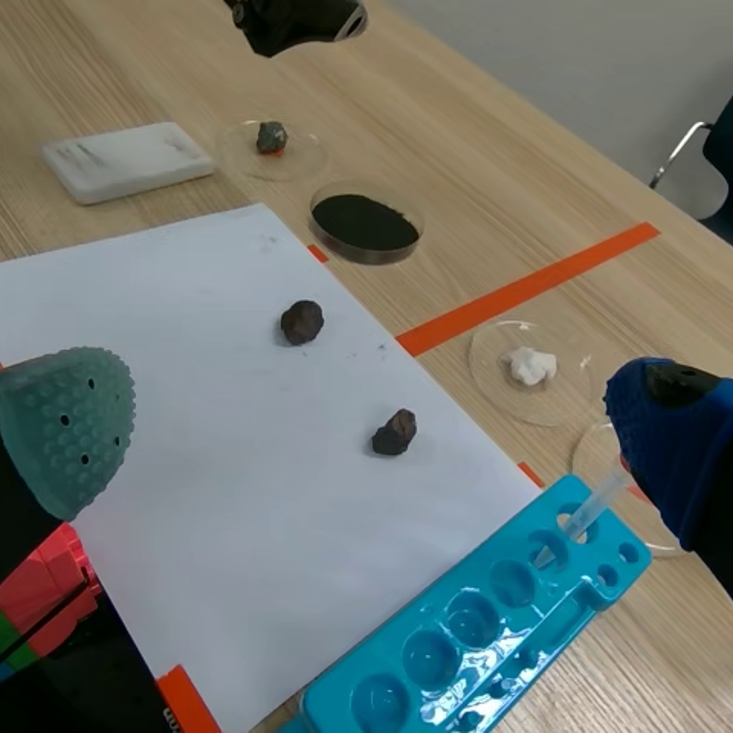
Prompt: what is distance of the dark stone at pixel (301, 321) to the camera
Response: ~36.2 cm.

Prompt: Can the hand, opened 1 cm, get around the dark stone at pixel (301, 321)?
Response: Nope.

